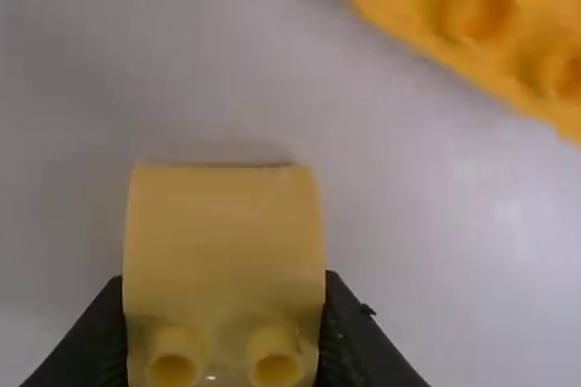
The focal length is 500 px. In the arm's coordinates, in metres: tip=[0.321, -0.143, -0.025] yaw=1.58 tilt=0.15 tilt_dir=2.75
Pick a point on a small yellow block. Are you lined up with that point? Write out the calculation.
Small yellow block: pixel (222, 246)
Where the gripper would land: (222, 304)
Error right in the picture: about -0.001 m
Error up in the picture: about 0.022 m
Picture right, in the arm's axes = (cos(yaw), sin(yaw)) = (cos(1.58), sin(1.58)) = (-0.009, 1.000)
Picture up, in the arm's axes = (-sin(yaw), cos(yaw)) = (-1.000, -0.009)
Move = error right * picture right + error up * picture up = -0.001 * (-0.009, 1.000) + 0.022 * (-1.000, -0.009) = (-0.022, -0.001) m
Target = tip + move = (0.321, -0.143) + (-0.022, -0.001) = (0.299, -0.144) m
Length of the move = sqrt((-0.022)^2 + (-0.001)^2) = 0.022 m
Lined up (within 0.02 m)? 0.022 >= 0.02, so no
